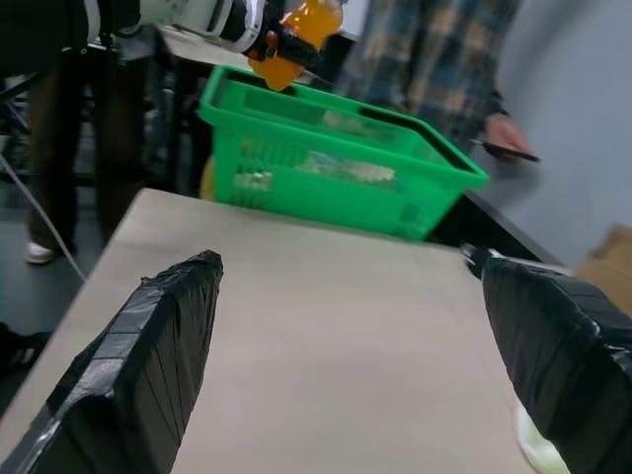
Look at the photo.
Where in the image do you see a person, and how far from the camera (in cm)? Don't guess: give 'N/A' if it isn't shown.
(434, 59), 85.2 cm
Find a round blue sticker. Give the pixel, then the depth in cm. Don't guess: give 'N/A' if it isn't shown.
N/A
